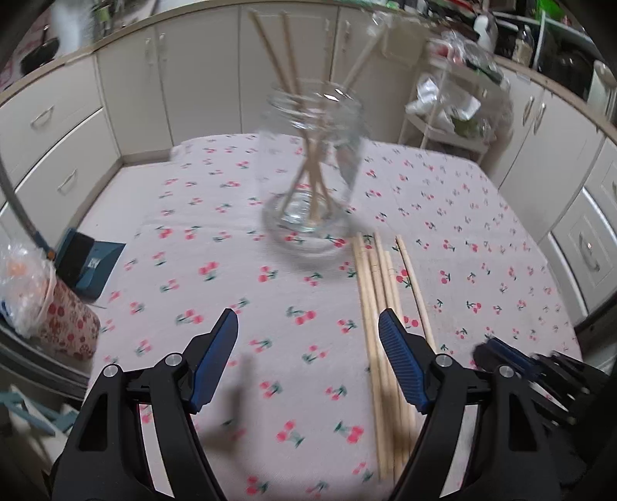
Let me know the depth of the surface at x=365, y=398. [m] Number only.
0.130
The surface at x=337, y=63 farther than the surface at x=201, y=143 by, in m? Number only.
0.417
Give the depth of the surface at x=196, y=105 relative to the camera. [m] Number only.
0.836
distance from camera to the surface at x=323, y=259, in m? Number only.
0.198
How long would a straight line from the surface at x=393, y=65 to the surface at x=345, y=49 be, in m? Number only.
0.200
Depth reading at the surface at x=393, y=65, in m? Number only.
0.682
What's the z-distance of the surface at x=345, y=49 from the camera, in m? Number only.
0.666
